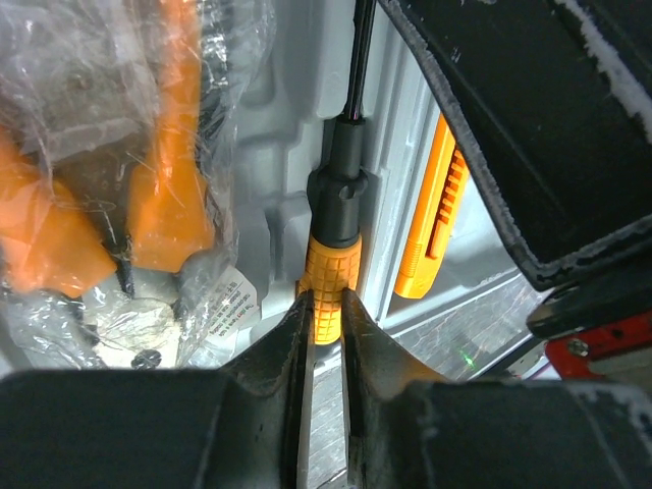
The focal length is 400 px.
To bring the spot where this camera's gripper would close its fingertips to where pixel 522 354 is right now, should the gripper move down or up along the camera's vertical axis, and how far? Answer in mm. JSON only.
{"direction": "down", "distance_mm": 99}

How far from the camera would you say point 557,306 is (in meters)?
0.061

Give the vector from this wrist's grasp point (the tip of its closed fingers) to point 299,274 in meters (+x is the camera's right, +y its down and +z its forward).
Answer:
(-0.010, -0.009, -0.007)

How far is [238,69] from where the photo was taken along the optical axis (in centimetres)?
8.1

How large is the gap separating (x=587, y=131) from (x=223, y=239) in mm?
83

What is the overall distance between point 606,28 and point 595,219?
0.092 ft

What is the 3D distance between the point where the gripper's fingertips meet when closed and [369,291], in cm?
2.0

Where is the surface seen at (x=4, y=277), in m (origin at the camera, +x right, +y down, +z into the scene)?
(-0.067, 0.007, 0.081)

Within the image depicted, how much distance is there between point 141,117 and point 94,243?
0.098 feet

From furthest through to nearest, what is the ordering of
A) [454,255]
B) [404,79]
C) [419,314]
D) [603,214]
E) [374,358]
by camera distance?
[454,255] → [419,314] → [404,79] → [374,358] → [603,214]

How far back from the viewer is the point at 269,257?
126 mm

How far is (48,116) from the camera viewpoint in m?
0.068

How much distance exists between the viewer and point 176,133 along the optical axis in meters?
0.081

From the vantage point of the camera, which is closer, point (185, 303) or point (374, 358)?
point (374, 358)

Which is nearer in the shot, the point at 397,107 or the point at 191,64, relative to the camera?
the point at 191,64

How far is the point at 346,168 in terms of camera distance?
0.123m

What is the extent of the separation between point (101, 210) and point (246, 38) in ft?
0.151

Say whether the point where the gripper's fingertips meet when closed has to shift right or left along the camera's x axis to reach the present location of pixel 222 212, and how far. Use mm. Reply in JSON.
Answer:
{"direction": "left", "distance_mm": 26}

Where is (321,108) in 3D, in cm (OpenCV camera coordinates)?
(-0.3, -3.7, 10.8)

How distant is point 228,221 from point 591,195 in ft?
0.264

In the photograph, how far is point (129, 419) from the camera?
32mm

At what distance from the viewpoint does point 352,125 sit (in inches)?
4.54

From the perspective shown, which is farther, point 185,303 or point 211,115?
point 185,303

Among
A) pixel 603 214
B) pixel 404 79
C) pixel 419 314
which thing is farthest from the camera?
pixel 419 314

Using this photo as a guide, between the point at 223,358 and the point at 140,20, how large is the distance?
0.105m

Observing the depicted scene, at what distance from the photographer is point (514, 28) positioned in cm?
6.8

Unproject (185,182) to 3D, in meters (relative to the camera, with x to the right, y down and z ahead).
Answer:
(-0.032, -0.014, 0.088)
